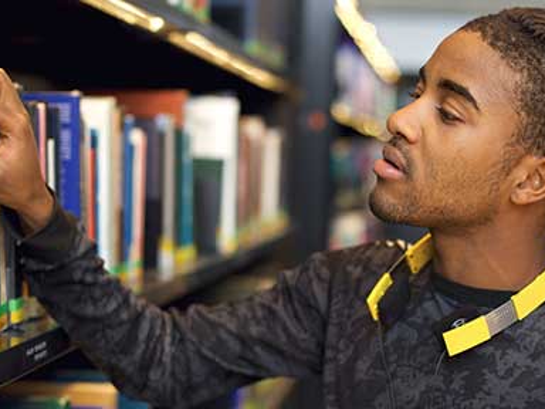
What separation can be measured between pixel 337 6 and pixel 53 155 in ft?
7.10

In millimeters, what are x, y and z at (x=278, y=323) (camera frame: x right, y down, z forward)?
(10, 184, 1583)

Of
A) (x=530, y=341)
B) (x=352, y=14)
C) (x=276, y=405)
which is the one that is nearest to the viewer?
(x=530, y=341)

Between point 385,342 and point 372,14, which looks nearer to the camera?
point 385,342

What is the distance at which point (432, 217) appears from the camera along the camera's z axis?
4.43ft

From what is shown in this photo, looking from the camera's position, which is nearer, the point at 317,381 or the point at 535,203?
the point at 535,203

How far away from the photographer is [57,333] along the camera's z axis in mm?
1308

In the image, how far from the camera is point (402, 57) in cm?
971

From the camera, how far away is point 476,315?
52.0 inches

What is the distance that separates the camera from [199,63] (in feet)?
7.70

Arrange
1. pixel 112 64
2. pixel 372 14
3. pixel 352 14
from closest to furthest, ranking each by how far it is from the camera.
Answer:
pixel 112 64
pixel 352 14
pixel 372 14

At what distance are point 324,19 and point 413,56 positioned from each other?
6.65 m

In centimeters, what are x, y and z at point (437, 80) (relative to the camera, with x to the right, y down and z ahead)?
(22, -17, 136)

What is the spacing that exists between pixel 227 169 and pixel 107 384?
82cm

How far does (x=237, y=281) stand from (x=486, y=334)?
5.40 feet

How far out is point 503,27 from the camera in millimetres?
1363

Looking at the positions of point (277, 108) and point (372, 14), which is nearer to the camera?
point (277, 108)

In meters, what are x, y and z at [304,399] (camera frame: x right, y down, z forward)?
(0.10, 0.61, 3.18)

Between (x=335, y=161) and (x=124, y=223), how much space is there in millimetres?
2858

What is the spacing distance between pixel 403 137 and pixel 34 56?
848 millimetres

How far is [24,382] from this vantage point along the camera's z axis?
58.6 inches

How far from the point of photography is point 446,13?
9.37 meters

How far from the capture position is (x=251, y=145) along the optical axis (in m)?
2.54
